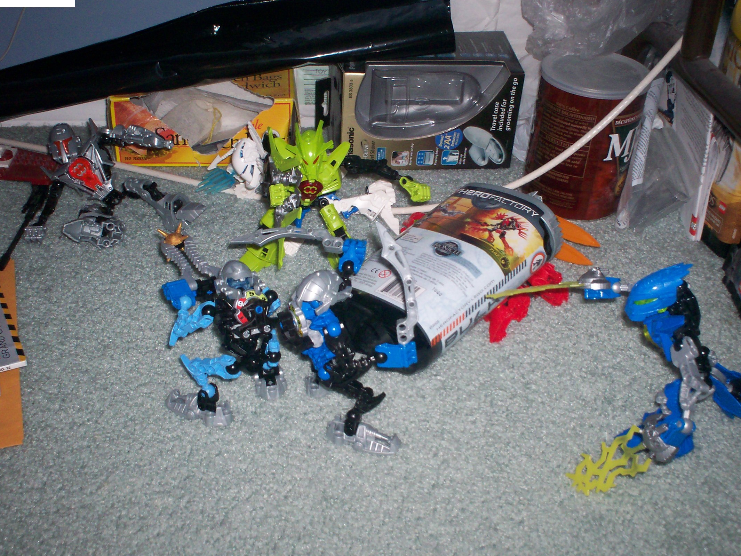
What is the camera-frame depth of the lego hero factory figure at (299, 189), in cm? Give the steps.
Edges: (268, 129), (267, 266)
Real size across the line of sight ≈ 12.3 cm
Size in the image = √((268 - 267)² + (266 - 129)²) = 137 px
Focal length ≈ 930 px
Distance = focal length × real size / size in the image = 930 × 12.3 / 137 = 83.5 cm
